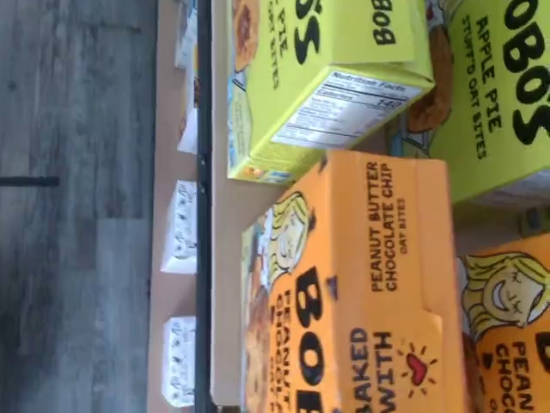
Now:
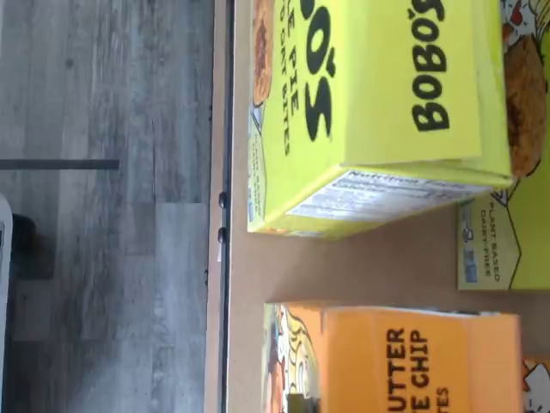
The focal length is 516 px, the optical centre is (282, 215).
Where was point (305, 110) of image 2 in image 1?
[295, 46]
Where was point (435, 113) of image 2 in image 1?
[386, 34]
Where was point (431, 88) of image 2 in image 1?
[383, 19]
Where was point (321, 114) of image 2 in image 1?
[310, 41]
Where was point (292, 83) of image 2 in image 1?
[281, 34]
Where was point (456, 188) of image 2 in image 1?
[399, 90]
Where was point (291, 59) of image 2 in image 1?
[280, 18]
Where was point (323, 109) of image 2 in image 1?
[312, 37]
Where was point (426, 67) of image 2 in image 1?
[380, 7]
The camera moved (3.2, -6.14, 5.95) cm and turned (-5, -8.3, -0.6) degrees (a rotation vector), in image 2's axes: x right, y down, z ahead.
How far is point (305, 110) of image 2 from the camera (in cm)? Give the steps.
Same point in image 1: (295, 46)
Lens distortion: small
With the camera's turn undone = (295, 46) rotated by (5, 8.3, 0.6) degrees = (374, -8)
Shift in y = -8 − 110 = -118 px
Pixels from centre = -8 − 215 = -223 px
Depth = (focal length × move down − pixels from centre × move ahead) / shift = (516 × (-6.14) − (-223) × 5.95) / (-118) = (-3168.24 − (-1326.85)) / (-118) = -1841.39 / (-118) = 15.6 cm
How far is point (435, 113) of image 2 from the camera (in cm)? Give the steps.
Same point in image 1: (386, 34)
Lens distortion: small
With the camera's turn undone = (386, 34) rotated by (5, 8.3, 0.6) degrees = (475, -26)
Shift in y = -26 − 113 = -139 px
Pixels from centre = -26 − 215 = -241 px
Depth = (focal length × move down − pixels from centre × move ahead) / shift = (516 × (-6.14) − (-241) × 5.95) / (-139) = (-3168.24 − (-1433.95)) / (-139) = -1734.29 / (-139) = 12.5 cm
